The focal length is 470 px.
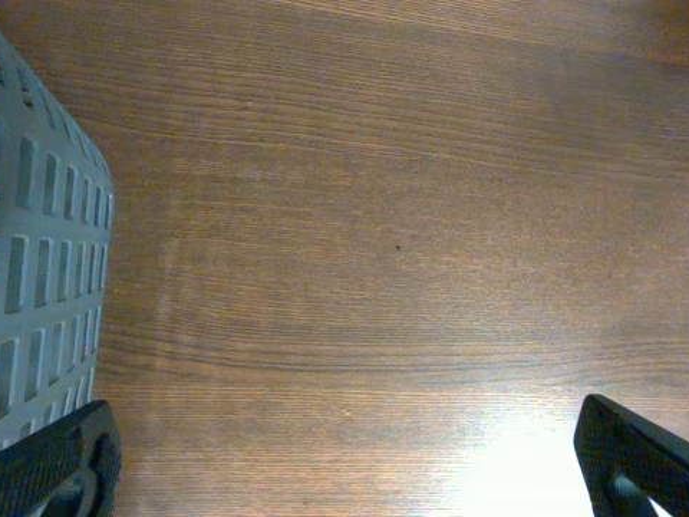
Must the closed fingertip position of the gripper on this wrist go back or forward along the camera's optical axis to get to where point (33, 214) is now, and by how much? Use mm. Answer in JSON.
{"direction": "forward", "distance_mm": 80}

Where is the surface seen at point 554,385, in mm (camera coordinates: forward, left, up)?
(369, -168, -102)

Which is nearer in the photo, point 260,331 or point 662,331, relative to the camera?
point 260,331

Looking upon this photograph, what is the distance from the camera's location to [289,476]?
1.113ft

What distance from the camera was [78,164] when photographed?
220mm

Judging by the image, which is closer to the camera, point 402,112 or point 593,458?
point 593,458

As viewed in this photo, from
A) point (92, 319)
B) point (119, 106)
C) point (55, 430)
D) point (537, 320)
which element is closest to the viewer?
point (55, 430)

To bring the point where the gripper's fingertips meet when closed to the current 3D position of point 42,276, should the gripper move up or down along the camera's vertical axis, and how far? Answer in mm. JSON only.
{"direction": "up", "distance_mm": 27}

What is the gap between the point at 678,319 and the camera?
386mm

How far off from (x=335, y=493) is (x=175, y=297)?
0.606 feet

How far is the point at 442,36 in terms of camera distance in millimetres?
362

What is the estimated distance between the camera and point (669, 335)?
38.4cm

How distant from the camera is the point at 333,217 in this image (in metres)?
0.35

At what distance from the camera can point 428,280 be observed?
0.36m

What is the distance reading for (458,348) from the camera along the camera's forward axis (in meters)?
0.36

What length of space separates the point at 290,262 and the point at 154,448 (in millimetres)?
162

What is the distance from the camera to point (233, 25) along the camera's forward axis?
0.34 metres

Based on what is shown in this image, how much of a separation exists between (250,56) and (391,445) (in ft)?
1.01

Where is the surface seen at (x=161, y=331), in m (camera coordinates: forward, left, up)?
(0.329, 0.129, -0.051)

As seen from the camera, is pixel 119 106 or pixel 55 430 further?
pixel 119 106

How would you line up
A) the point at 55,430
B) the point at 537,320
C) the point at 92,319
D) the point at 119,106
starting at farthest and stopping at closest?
the point at 537,320, the point at 119,106, the point at 92,319, the point at 55,430

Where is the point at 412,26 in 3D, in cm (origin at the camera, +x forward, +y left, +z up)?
(35.8, -5.3, 17.9)

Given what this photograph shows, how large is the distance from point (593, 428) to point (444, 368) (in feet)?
0.91

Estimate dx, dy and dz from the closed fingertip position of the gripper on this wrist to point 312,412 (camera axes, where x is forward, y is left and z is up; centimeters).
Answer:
(24.7, 2.4, -7.9)

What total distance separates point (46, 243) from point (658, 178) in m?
0.44

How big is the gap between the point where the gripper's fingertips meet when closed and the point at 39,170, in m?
0.16

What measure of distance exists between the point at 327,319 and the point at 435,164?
0.14m
